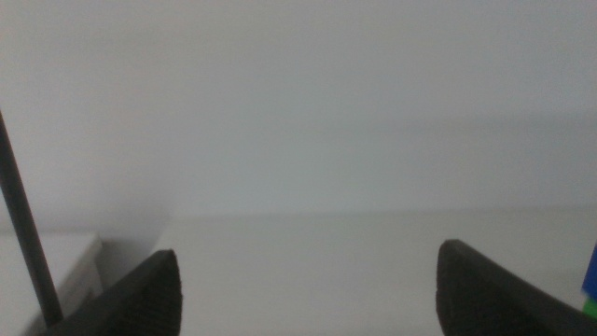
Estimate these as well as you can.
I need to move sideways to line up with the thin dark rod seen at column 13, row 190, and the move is 12.0 in left.
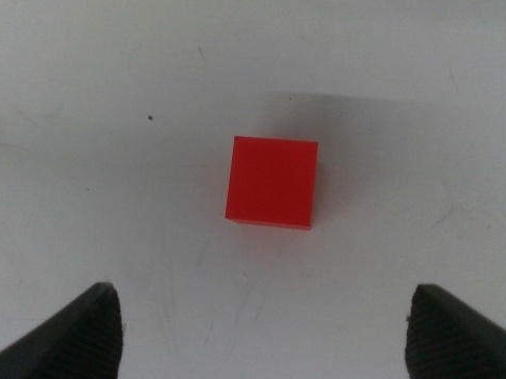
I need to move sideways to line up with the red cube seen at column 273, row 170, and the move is 0.5 in right.
